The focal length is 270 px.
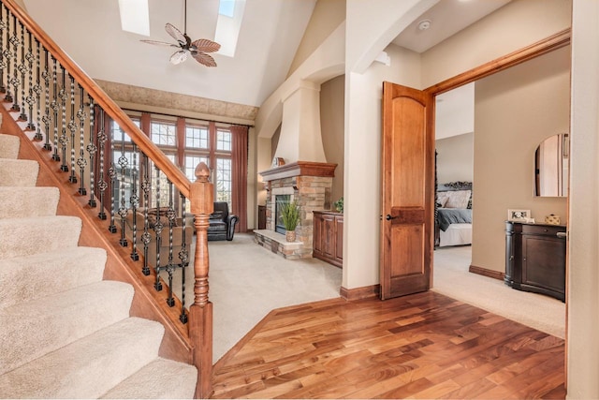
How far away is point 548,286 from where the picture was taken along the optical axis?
2.95 m

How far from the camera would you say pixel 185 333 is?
5.08ft

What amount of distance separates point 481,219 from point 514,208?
0.42 meters

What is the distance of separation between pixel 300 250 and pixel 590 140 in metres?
4.07

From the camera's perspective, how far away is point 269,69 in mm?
6480

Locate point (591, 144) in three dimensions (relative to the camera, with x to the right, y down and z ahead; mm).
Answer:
(1407, -266, 1289)

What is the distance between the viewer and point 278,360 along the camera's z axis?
1.83 m

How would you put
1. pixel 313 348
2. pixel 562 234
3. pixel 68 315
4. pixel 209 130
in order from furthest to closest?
pixel 209 130
pixel 562 234
pixel 313 348
pixel 68 315

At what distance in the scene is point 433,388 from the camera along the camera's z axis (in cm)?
157

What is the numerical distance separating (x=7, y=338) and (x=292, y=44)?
6.38 meters

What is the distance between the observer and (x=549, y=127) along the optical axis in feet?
10.6

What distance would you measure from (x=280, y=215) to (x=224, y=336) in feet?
13.4

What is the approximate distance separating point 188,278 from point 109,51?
5289 millimetres

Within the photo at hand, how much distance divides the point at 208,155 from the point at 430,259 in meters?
6.54

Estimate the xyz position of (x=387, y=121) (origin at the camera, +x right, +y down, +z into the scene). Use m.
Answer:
(0.94, -0.83, 2.84)

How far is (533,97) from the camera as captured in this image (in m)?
3.34

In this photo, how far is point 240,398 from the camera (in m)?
1.48

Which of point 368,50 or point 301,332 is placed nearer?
point 301,332

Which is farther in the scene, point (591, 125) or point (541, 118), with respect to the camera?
point (541, 118)

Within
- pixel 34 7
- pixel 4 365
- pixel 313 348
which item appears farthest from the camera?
pixel 34 7

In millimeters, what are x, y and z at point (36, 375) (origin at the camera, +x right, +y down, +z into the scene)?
(-1038, 690, 1056)

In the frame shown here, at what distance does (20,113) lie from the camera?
2188 mm

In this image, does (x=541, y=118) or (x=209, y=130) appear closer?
(x=541, y=118)
